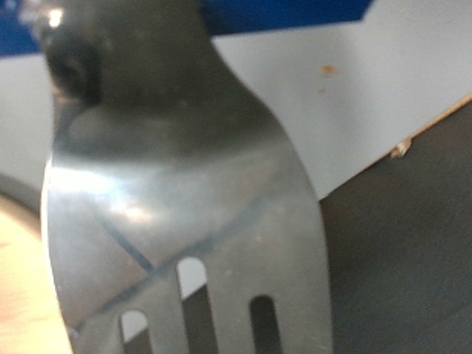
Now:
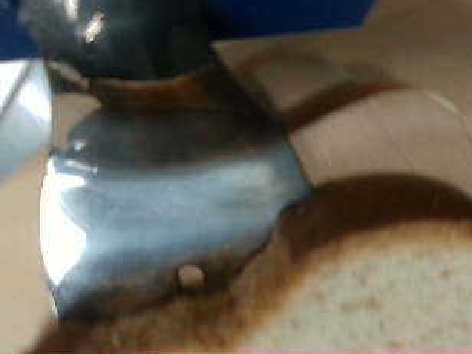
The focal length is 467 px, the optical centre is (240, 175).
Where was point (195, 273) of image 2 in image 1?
out of view
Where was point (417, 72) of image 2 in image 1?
out of view
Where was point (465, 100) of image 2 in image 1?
out of view
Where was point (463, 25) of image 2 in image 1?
out of view
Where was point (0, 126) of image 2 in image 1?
out of view
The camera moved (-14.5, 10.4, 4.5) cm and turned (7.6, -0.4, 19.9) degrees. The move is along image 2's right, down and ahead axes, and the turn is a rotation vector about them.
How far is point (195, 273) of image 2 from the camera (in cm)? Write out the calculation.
In image 1: out of view, so can't triangulate
Depth by eye ~ 7.7 cm
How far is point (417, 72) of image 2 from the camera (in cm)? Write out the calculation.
In image 1: out of view, so can't triangulate
Depth by eye ~ 10.4 cm
